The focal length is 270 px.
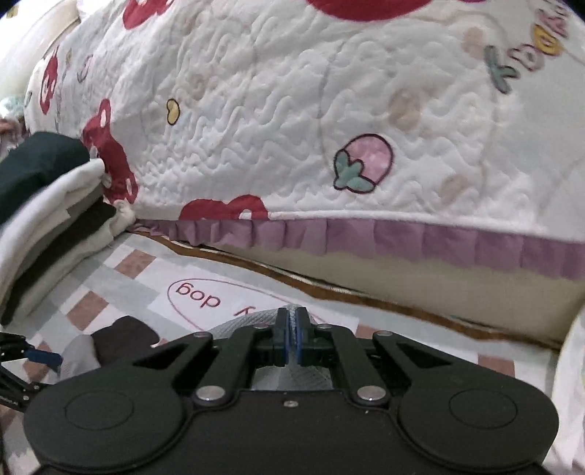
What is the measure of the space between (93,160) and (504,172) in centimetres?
62.9

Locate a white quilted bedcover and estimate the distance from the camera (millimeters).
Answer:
[293, 128], 289 millimeters

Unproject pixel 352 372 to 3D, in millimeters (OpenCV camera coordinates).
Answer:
(17, 32, 66)

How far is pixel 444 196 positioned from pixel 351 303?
20.0cm

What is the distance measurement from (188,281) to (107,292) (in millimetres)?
157

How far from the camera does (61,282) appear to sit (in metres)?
0.405

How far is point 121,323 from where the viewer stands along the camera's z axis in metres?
0.344

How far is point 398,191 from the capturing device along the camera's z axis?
275mm

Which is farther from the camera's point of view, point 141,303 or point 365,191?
point 141,303

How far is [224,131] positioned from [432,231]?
11.19 inches

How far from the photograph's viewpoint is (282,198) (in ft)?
1.158

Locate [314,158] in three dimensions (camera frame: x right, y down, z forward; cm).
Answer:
(3.0, -11.1, 30.2)

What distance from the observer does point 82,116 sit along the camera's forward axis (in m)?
0.440

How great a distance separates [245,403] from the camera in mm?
54

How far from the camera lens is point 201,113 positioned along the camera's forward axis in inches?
12.78

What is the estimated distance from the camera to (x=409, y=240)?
287mm

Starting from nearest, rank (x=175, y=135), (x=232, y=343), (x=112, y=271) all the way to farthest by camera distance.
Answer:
1. (x=232, y=343)
2. (x=175, y=135)
3. (x=112, y=271)

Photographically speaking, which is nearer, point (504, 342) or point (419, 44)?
point (419, 44)
